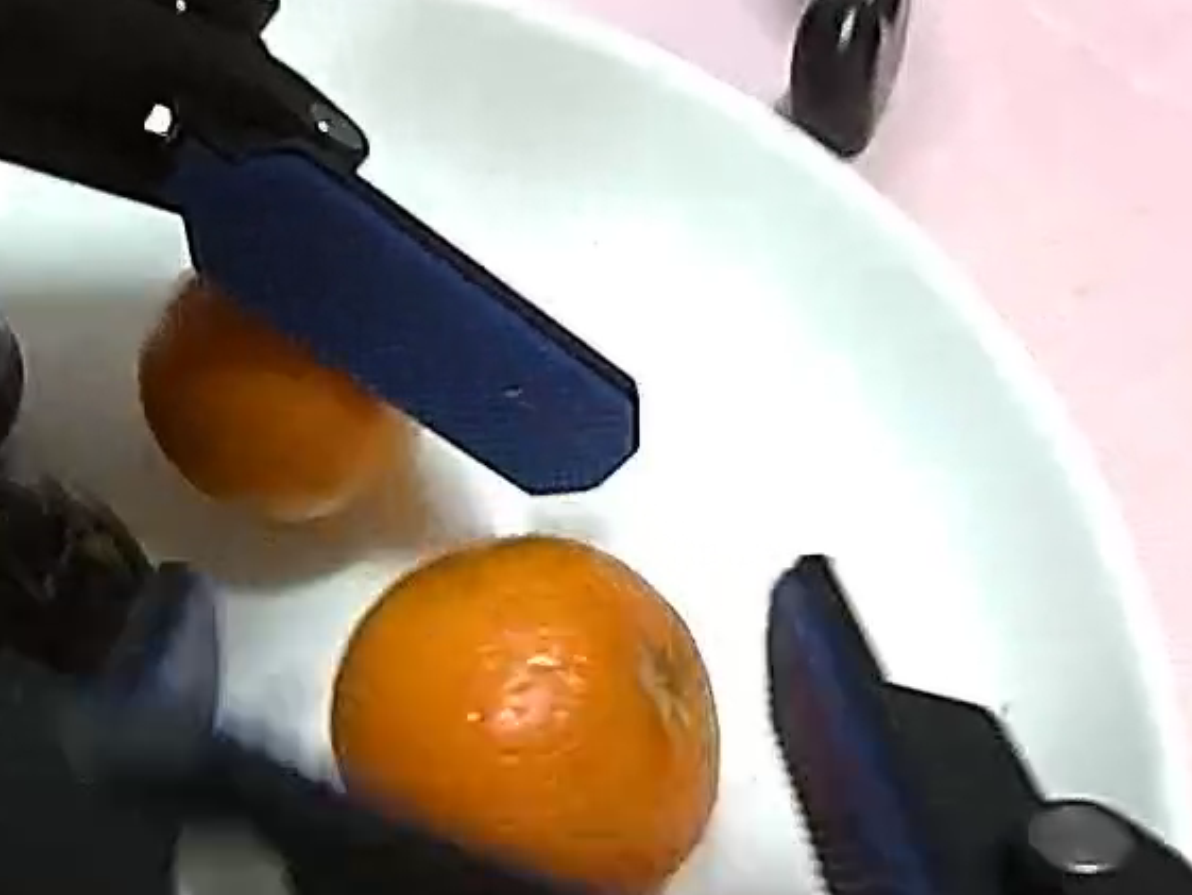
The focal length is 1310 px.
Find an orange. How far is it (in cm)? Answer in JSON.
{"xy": [523, 698], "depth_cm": 11.8}
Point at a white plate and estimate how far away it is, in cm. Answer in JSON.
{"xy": [891, 468], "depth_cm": 16.3}
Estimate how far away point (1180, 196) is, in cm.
24.1
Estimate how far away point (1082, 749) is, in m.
0.127
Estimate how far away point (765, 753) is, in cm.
14.7
